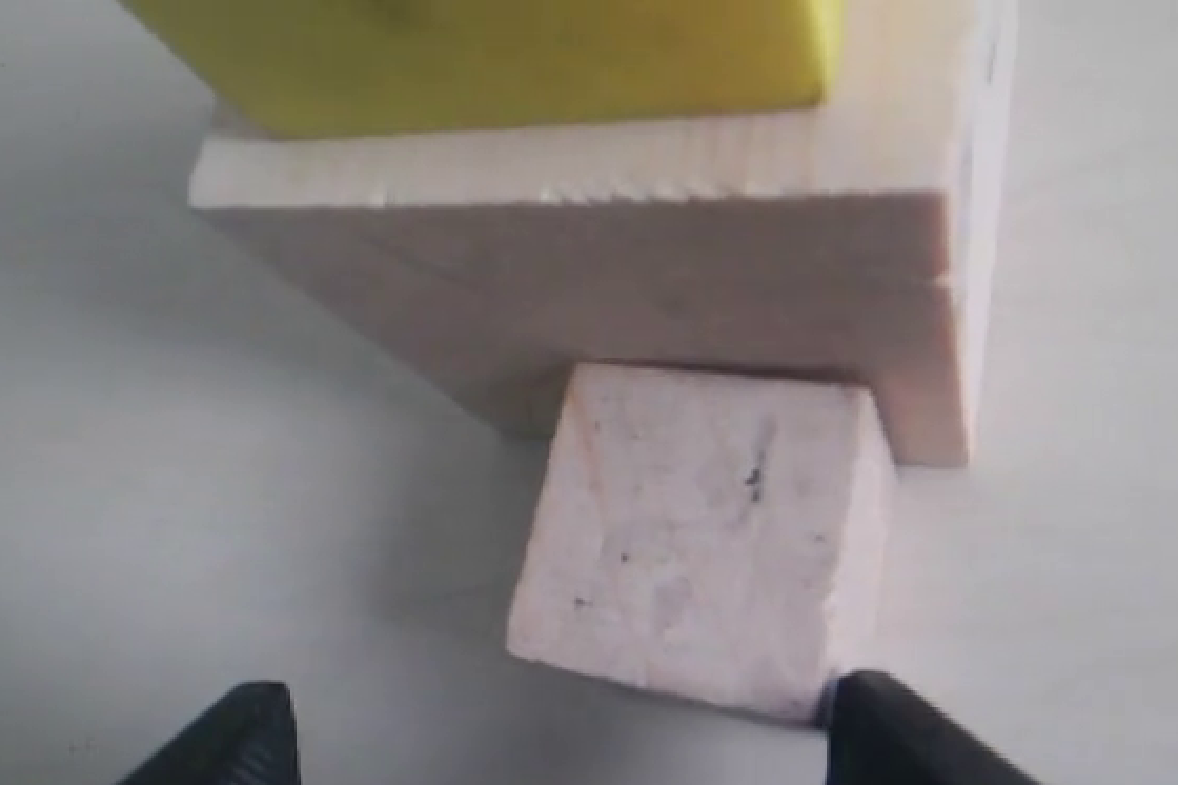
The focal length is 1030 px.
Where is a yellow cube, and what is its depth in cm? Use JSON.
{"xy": [312, 68], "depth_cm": 9.8}
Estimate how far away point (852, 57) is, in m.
0.089
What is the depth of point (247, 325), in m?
0.219
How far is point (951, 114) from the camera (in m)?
0.084
